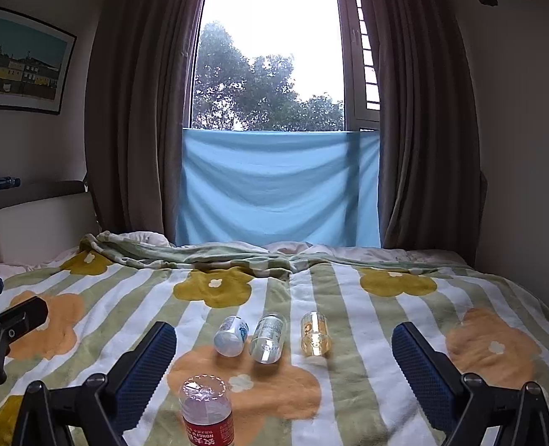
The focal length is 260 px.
Point to a striped flower blanket, then give the depth in m. Answer NOT_FOUND if you can't see it.
(366,384), 0.345 metres
How far does the camera sit from the point at (269,143)?
1.229 metres
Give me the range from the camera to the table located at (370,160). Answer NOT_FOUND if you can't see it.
NOT_FOUND
